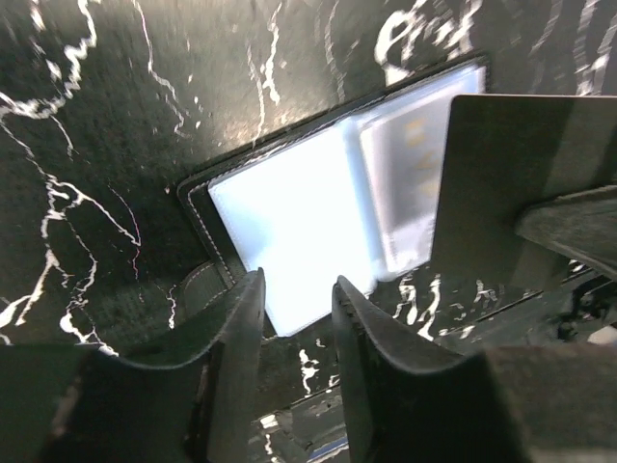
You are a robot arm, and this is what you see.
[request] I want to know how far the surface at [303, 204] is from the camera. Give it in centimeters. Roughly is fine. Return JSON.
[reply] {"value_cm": 17}
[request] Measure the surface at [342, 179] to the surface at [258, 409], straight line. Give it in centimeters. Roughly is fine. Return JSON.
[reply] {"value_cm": 16}
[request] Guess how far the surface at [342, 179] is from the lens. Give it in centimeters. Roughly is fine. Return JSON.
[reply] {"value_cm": 17}
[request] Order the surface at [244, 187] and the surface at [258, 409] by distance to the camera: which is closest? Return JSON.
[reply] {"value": "surface at [244, 187]"}
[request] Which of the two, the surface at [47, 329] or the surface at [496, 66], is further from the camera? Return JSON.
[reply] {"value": "surface at [496, 66]"}
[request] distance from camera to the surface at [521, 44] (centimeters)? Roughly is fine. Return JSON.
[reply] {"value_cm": 19}
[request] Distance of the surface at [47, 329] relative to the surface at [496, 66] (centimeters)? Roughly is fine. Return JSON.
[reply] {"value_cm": 25}
